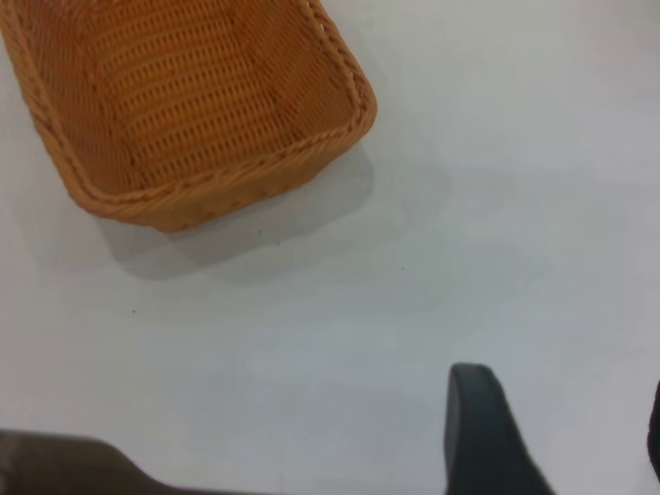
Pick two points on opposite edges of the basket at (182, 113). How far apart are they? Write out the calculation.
True size ≈ 20.8 cm
Edges: (32, 116), (374, 116)
Size in the image = 374 - 32 = 342 px
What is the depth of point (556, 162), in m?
0.483
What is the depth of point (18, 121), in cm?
47.7
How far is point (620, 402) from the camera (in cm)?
40.2
